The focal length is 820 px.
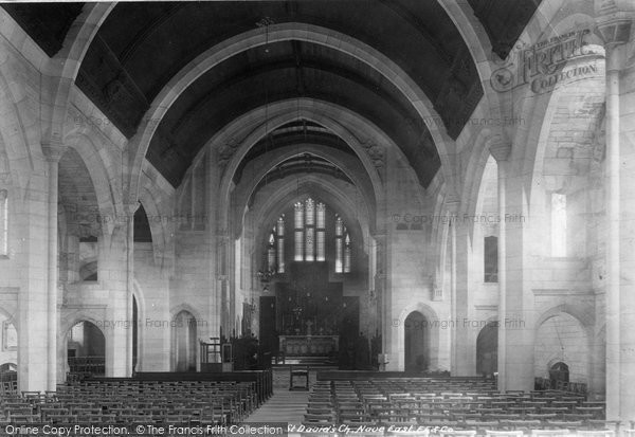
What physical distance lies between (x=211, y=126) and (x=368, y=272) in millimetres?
22348

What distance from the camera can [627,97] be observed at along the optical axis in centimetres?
1326

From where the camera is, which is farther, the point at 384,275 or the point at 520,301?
the point at 384,275

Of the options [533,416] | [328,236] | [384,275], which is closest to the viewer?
[533,416]

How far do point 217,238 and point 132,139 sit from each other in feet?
36.9

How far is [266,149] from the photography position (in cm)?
4738

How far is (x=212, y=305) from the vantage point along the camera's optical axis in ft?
130

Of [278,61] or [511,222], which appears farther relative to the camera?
[278,61]

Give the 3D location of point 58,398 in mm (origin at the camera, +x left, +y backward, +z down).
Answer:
(5534, -17609, 3848)

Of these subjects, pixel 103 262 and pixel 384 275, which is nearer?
pixel 103 262

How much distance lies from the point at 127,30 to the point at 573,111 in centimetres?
1338

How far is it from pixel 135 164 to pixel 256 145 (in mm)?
16157

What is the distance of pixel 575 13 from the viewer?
16328mm

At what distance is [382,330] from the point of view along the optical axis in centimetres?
4153

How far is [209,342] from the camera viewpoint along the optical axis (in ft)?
129

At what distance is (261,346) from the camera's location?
5469 centimetres

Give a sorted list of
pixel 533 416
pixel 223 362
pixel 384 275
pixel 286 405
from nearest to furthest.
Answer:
pixel 533 416 → pixel 286 405 → pixel 223 362 → pixel 384 275

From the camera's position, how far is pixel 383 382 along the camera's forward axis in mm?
23281

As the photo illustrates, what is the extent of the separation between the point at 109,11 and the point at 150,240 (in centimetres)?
1866

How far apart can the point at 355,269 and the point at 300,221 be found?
5429 mm

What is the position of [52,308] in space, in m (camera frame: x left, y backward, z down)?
(6.79, -21.09, 2.30)

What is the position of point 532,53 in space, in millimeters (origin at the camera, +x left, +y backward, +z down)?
(-5129, -19609, -3932)

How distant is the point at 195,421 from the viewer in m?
13.7
